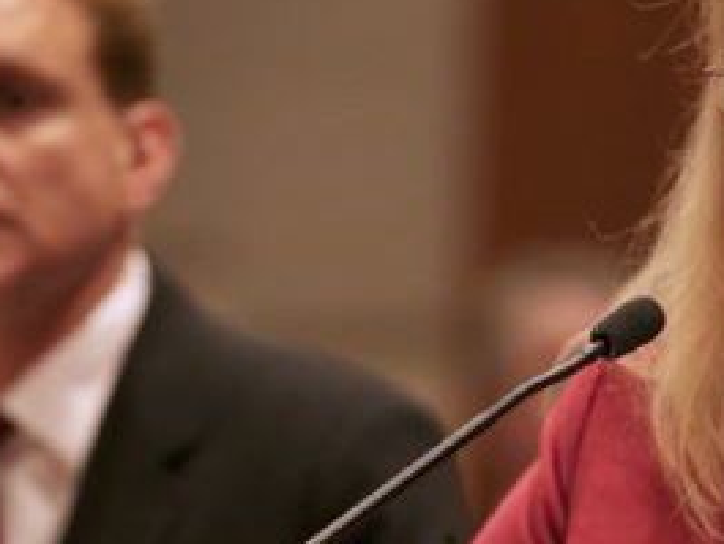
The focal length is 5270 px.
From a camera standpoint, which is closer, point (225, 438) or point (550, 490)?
point (550, 490)

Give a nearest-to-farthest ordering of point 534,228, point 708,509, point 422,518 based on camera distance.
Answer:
1. point 708,509
2. point 422,518
3. point 534,228

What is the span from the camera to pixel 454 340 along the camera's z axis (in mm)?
13912

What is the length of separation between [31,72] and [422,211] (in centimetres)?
724

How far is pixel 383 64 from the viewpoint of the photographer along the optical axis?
14.3 metres

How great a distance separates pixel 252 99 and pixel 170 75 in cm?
24

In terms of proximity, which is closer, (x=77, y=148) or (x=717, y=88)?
(x=717, y=88)

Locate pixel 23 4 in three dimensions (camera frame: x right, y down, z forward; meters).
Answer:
(-0.45, -0.36, 7.07)

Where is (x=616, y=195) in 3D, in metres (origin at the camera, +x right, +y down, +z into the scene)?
(0.60, -0.18, 12.49)

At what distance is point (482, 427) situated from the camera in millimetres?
4510

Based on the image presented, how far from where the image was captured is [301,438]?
663cm

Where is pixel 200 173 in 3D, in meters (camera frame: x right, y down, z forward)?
(-0.45, -0.28, 14.79)

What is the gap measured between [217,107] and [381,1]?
0.79 meters

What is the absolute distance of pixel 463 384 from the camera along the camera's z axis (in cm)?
1372

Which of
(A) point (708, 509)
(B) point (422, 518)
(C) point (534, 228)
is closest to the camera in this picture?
(A) point (708, 509)

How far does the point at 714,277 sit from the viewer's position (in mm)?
5078

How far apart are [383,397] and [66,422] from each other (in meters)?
0.44

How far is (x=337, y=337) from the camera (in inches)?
566

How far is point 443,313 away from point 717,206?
8.95 meters

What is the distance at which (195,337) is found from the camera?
7.00m

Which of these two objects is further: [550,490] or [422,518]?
[422,518]

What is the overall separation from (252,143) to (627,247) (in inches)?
354

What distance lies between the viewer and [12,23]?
276 inches
